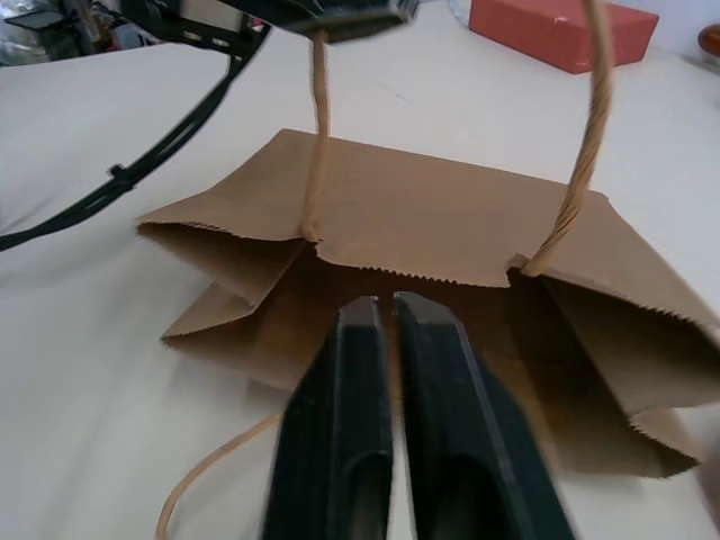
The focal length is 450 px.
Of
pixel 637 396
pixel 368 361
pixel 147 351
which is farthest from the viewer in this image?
pixel 147 351

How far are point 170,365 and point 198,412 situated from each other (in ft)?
0.10

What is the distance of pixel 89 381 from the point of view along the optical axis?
19.1 cm

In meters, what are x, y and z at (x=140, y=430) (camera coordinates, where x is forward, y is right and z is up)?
(0.173, -0.084, -0.063)

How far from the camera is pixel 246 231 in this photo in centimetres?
14.1

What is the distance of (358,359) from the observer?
0.07 meters

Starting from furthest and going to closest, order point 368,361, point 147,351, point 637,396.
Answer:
point 147,351
point 637,396
point 368,361

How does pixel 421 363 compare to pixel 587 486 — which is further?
pixel 587 486

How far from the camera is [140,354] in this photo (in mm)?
200

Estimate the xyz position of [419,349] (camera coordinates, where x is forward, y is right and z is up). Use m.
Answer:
(0.070, 0.010, -0.013)

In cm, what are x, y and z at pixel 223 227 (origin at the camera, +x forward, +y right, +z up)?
(14.0, -4.1, 1.3)

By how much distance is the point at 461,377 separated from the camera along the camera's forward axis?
0.07 m

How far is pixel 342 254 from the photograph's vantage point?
0.14 meters

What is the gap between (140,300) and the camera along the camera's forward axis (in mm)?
224

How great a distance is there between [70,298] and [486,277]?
0.680 feet

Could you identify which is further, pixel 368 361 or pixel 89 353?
pixel 89 353

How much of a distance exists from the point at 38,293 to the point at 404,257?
0.20 meters

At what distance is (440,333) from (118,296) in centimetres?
20.4

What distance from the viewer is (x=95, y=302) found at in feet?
0.74

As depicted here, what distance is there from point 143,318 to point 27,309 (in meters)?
0.06

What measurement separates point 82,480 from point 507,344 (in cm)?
17.4

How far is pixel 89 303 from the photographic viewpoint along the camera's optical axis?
22.4 centimetres
